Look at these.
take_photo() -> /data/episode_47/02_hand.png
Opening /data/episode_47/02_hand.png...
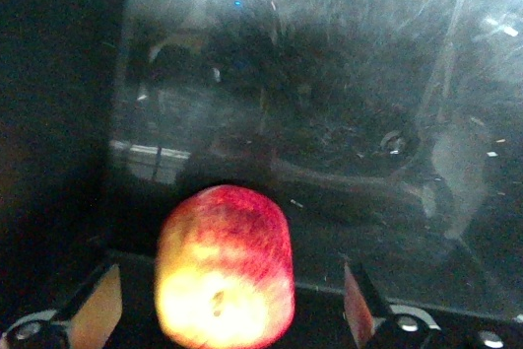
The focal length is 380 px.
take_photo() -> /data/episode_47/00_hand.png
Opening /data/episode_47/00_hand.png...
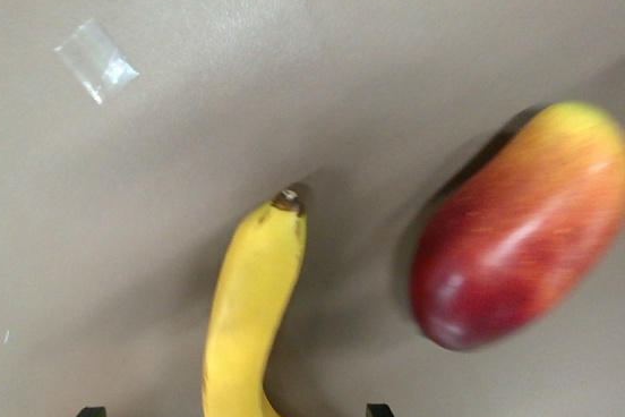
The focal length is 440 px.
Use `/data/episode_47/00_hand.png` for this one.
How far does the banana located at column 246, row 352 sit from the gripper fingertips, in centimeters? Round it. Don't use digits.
Five centimetres
